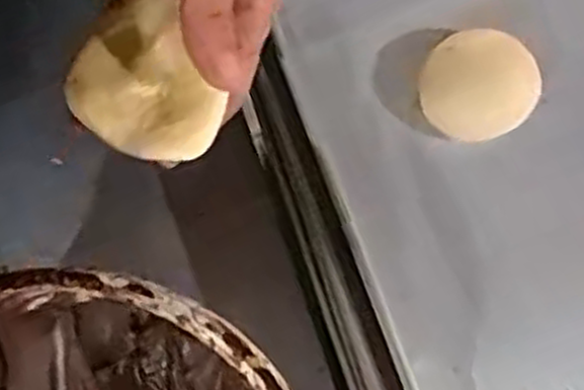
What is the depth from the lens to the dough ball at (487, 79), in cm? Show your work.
Edge pixels: (417, 86), (542, 86)
Physical size parallel to the image plane ≈ 6.4 cm
Size in the image = 542 - 417 = 125 px
Focal length ≈ 790 px
Depth = focal length * physical size / size in the image = 790 * 6.4 / 125 = 40.4 cm
